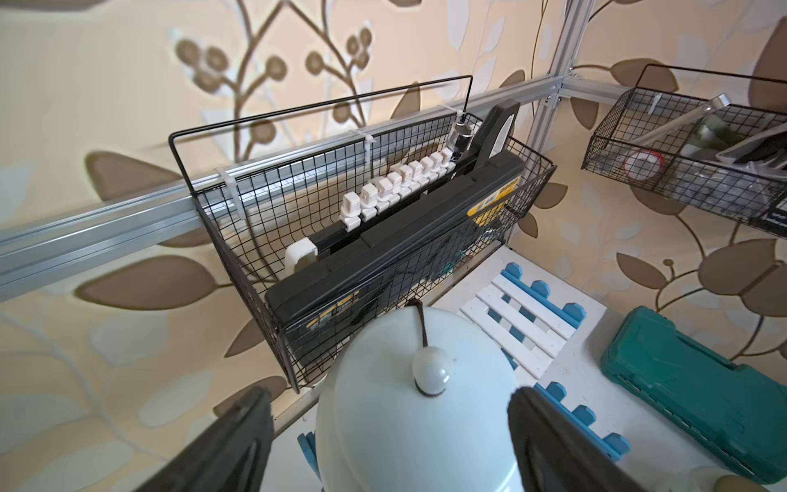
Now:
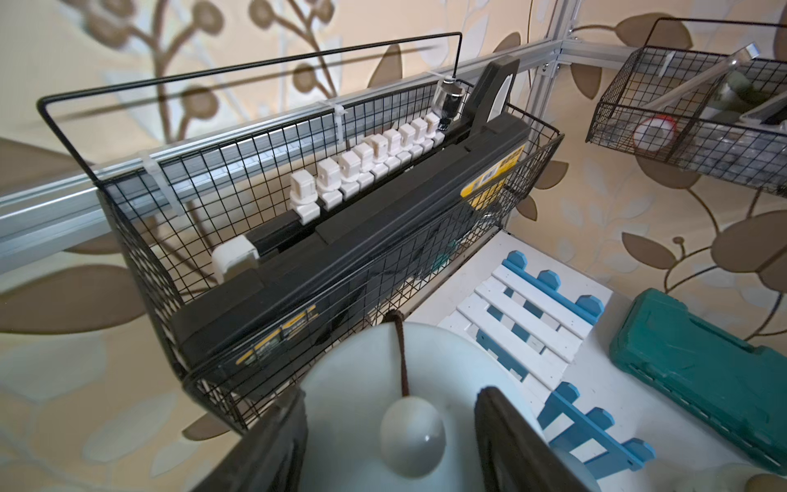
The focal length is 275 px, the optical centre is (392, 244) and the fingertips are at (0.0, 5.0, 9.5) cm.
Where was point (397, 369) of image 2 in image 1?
[419, 336]
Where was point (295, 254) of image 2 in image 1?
[347, 253]
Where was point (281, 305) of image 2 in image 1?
[340, 287]
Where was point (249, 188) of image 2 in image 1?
[294, 200]
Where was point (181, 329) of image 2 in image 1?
[275, 299]
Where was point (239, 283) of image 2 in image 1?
[312, 270]
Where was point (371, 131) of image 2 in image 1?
[392, 155]
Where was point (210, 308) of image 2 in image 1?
[294, 286]
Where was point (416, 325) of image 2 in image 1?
[433, 309]
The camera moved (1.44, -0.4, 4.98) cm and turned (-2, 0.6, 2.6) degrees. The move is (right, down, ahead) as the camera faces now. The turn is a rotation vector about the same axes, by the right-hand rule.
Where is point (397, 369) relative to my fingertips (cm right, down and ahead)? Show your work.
Match in image 1: (419, 336)
Lens distortion: small
Without the rotation = (419, 336) rotated by (2, -0.6, -2.6) degrees = (420, 324)
Shift in y = 324 - 369 = -45 px
Pixels from centre = 324 - 244 = 80 px
Depth = (focal length · move down - pixels from centre · move ahead) / shift = (275 · (-0.4) - 80 · 4.98) / (-45) = (-110 - 398.4) / (-45) = -508.4 / (-45) = 11.3 cm
Right of the camera ≈ 0.2 cm
Down from the camera ≈ 4.8 cm
Offset = (right, down, depth) - fingertips = (0.2, 4.8, 11.3) - (0.0, 5.0, 9.5) = (0.2, -0.2, 1.8) cm
Between the fingers? no
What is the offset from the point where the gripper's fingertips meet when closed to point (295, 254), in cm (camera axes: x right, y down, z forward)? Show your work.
Match in image 1: (347, 253)
Lens distortion: small
Without the rotation = (347, 253) rotated by (2, -0.6, -2.6) degrees = (344, 246)
Shift in x = 344 - 295 = 49 px
Pixels from centre = 344 - 392 = -48 px
Depth = (focal length · move right - pixels from centre · move ahead) / shift = (275 · 1.44 - (-48) · 4.98) / 49 = (396 - (-239.04)) / 49 = 635.04 / 49 = 13.0 cm
Right of the camera = (x - centre x) · depth / focal length = (295 - 392) · 13.0 / 275 = -4.6 cm
Down from the camera = (y - centre y) · depth / focal length = (254 - 244) · 13.0 / 275 = 0.5 cm
Offset = (right, down, depth) - fingertips = (-4.6, 0.5, 13.0) - (0.0, 5.0, 9.5) = (-4.6, -4.5, 3.5) cm
Between the fingers? no
